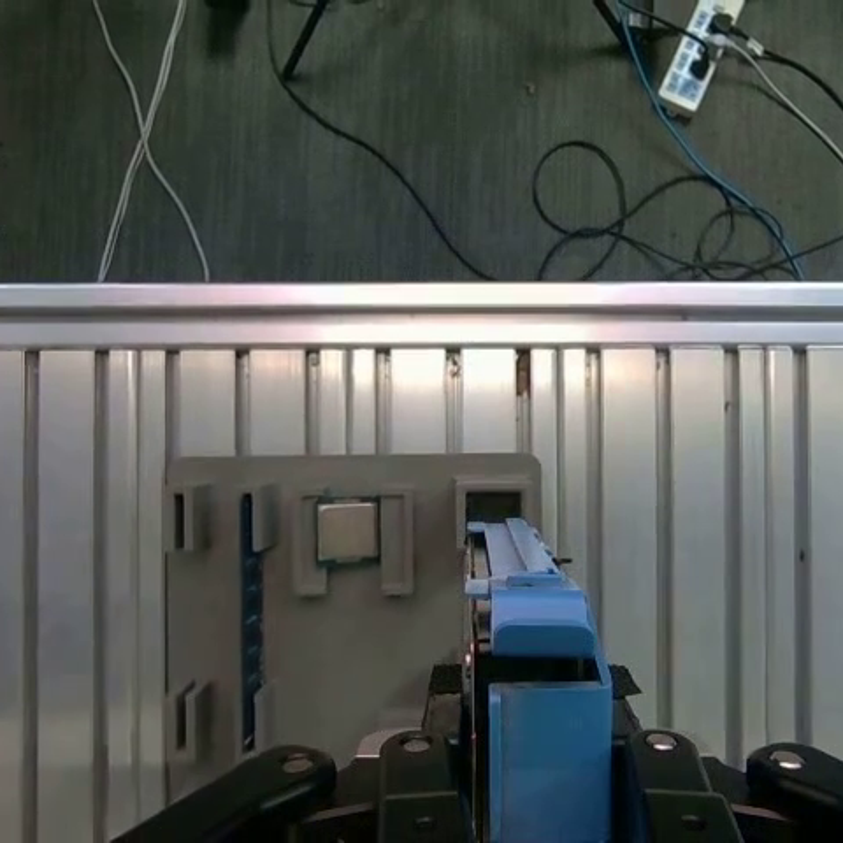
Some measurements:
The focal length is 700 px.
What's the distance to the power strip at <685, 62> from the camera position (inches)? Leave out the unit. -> 48.2
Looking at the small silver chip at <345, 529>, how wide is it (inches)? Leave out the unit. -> 1.3
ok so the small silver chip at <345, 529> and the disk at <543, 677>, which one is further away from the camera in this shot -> small silver chip
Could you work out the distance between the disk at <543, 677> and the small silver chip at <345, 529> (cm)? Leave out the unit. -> 26.6
